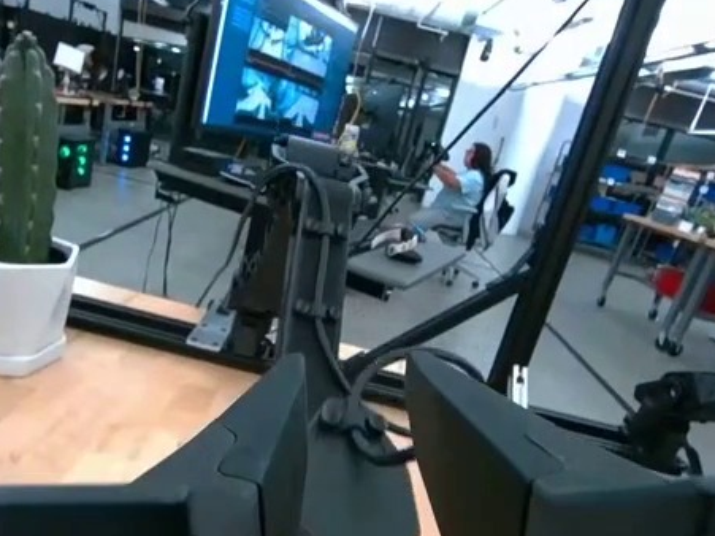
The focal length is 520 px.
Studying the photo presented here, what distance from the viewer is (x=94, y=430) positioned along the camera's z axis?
19.76 inches

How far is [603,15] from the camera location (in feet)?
17.425

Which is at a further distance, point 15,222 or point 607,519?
point 15,222

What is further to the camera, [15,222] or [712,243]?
[712,243]

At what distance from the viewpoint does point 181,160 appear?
1.336 m

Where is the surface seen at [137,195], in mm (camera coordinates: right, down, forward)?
(-2197, -720, 4927)

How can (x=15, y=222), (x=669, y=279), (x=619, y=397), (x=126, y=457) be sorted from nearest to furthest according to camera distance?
(x=126, y=457)
(x=15, y=222)
(x=619, y=397)
(x=669, y=279)

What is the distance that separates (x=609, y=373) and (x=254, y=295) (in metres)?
3.429

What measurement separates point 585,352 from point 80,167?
4.661m

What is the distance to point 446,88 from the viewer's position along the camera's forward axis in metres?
5.469

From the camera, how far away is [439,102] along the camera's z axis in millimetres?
5449

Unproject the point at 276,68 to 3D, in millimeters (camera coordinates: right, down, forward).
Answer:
(-225, -547, 1406)

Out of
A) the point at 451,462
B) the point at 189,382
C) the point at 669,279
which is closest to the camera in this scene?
the point at 451,462

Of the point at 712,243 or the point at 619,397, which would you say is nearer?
the point at 619,397

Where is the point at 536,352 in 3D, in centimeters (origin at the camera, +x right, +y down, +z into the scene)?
(121.2, 58.2, 363.0)

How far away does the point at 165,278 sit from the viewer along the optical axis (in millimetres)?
3183

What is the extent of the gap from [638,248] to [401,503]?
624.3 cm

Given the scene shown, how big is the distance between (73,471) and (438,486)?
47.3 cm

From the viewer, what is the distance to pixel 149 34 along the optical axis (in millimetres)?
5408

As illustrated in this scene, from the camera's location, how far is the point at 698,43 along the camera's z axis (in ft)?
14.863

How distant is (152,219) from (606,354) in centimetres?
375.8

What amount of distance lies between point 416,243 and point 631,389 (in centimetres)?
267.1

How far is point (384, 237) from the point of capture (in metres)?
1.335
